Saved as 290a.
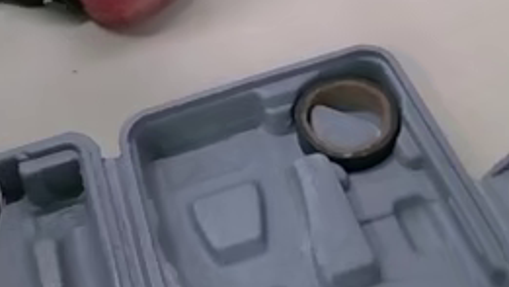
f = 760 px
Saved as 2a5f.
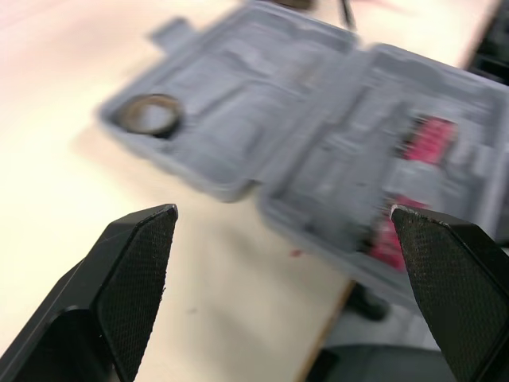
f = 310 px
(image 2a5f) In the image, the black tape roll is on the left.
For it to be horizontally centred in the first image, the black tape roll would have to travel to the left.
